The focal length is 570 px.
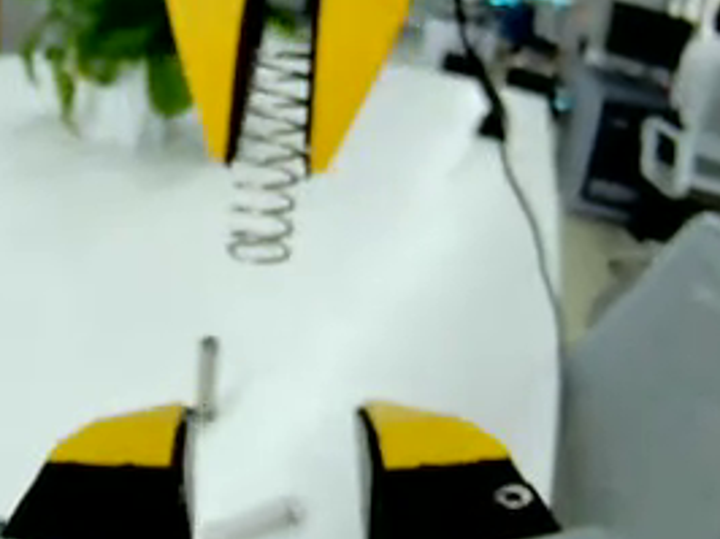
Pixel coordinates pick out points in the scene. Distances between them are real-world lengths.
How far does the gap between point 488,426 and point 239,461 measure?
6.44 inches

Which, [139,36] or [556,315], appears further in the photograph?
[139,36]

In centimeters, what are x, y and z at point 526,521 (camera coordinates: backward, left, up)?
(-7.7, -2.5, -3.8)

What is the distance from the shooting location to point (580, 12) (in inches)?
194.07

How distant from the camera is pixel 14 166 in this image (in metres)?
0.577

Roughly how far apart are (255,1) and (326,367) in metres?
0.311

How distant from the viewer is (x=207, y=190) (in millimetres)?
633

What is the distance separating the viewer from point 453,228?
661 mm

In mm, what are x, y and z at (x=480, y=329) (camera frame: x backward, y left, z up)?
(-479, -102, -52)

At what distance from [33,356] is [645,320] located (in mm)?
425

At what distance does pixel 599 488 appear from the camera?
1.090ft

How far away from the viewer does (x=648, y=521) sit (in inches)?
11.19

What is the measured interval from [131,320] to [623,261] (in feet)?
7.920

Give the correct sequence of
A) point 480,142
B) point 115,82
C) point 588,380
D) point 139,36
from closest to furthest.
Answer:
point 588,380
point 139,36
point 115,82
point 480,142

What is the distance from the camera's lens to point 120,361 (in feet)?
1.170

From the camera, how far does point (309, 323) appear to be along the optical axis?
446 millimetres

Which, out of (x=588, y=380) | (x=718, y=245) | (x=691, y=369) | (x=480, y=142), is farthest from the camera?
(x=480, y=142)

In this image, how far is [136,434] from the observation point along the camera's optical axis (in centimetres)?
9.0

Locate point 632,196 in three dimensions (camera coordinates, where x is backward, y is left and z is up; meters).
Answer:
(-2.726, -1.411, 0.303)

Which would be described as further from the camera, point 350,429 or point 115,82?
point 115,82

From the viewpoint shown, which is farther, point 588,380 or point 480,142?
point 480,142

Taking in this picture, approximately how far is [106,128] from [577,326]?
1.631 metres

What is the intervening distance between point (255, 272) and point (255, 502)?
24.8 centimetres
